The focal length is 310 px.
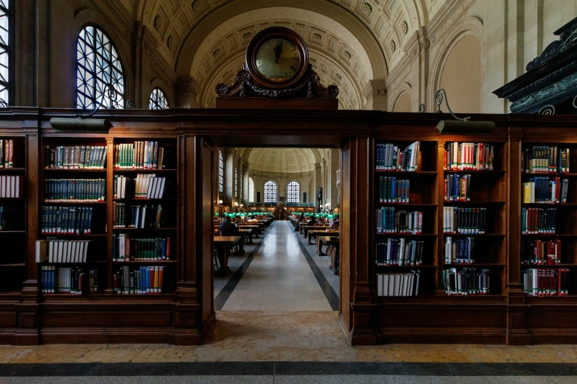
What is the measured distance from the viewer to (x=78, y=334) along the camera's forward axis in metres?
4.00

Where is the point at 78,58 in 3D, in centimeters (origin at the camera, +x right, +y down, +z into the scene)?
(-554, -353, 823)

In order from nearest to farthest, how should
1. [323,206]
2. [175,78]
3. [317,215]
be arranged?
1. [175,78]
2. [317,215]
3. [323,206]

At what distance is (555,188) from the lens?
414 cm

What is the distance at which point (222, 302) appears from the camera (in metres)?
5.76

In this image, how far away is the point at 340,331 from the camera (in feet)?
14.4

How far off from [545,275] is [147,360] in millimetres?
5141

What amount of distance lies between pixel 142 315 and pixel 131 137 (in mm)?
2340

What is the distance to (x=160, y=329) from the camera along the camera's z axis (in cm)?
404

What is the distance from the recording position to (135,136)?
13.5 feet

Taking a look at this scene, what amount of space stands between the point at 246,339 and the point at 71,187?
3079 millimetres

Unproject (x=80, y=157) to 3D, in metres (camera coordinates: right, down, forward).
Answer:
(-2.77, -0.47, 4.16)

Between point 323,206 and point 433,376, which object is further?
point 323,206

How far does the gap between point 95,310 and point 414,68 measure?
1302 centimetres

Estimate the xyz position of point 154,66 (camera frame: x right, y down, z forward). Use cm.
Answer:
(-566, -530, 1316)

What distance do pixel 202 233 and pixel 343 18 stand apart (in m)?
15.8

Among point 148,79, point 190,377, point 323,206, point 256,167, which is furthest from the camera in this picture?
point 256,167

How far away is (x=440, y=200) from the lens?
4.13 metres

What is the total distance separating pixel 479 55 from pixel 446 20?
165 cm

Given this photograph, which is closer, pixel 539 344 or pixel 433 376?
pixel 433 376

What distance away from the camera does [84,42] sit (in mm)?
8500

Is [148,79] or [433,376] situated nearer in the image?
[433,376]

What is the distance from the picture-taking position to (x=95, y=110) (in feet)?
12.6
